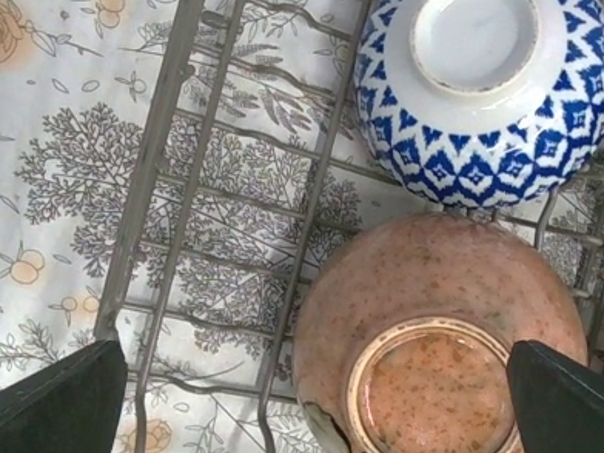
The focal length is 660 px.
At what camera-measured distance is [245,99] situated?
309mm

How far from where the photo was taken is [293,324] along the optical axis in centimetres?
32.1

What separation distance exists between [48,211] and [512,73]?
196 mm

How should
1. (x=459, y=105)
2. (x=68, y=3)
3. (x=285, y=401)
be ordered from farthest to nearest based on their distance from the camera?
(x=285, y=401)
(x=68, y=3)
(x=459, y=105)

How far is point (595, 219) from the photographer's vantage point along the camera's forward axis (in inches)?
14.69

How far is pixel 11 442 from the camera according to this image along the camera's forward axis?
95mm

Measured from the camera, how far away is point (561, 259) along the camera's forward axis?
36.8cm

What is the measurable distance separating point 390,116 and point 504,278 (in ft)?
0.264

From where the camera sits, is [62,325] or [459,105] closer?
[459,105]

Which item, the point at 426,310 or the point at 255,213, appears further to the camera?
the point at 255,213

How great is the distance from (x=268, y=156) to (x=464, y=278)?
11.2cm

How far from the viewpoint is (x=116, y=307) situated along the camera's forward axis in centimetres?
29.1

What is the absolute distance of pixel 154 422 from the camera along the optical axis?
30.2 cm

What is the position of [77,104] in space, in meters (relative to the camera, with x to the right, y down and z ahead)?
(-0.094, -0.051, 0.287)

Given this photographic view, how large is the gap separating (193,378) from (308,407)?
6.8 centimetres

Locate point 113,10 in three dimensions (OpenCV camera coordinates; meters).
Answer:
(-0.080, -0.092, 0.289)

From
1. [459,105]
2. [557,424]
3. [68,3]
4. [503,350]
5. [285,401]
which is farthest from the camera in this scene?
[285,401]

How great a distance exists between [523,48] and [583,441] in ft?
0.594

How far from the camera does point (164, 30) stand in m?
0.296

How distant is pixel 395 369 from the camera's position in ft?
0.786

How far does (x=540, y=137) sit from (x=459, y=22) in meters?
0.054

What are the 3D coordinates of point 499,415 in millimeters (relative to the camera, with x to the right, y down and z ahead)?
(73, 69, 236)

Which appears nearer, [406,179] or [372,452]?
[372,452]
